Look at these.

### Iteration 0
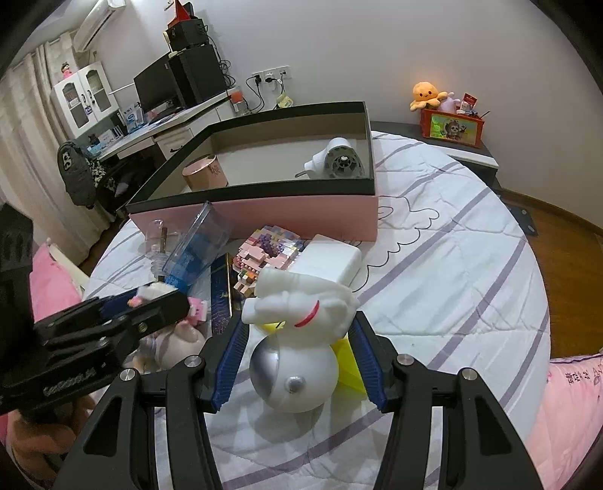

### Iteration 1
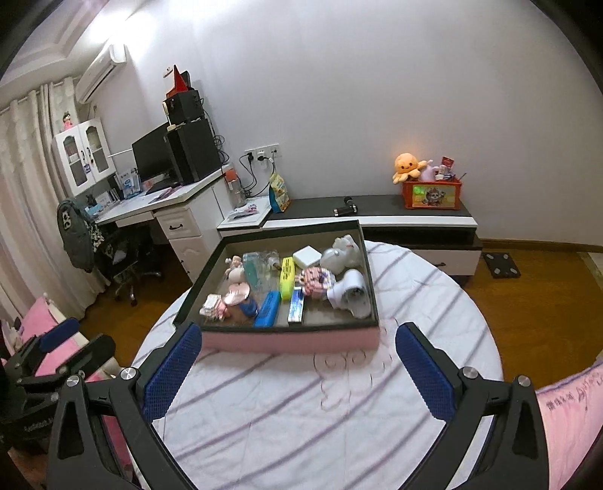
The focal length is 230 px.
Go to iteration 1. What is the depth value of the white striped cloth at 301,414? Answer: Estimated at 22 cm.
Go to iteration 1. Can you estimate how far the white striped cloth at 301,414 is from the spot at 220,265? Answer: About 32 cm.
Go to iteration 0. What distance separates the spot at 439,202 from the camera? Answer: About 20 cm from the camera.
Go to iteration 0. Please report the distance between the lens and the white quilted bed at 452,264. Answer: It's 15 cm away.
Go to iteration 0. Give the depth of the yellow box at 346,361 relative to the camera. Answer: The depth is 12 cm.
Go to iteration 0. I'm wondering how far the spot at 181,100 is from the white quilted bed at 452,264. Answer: About 148 cm.
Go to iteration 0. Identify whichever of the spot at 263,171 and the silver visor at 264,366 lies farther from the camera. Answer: The spot at 263,171 is the farther one.
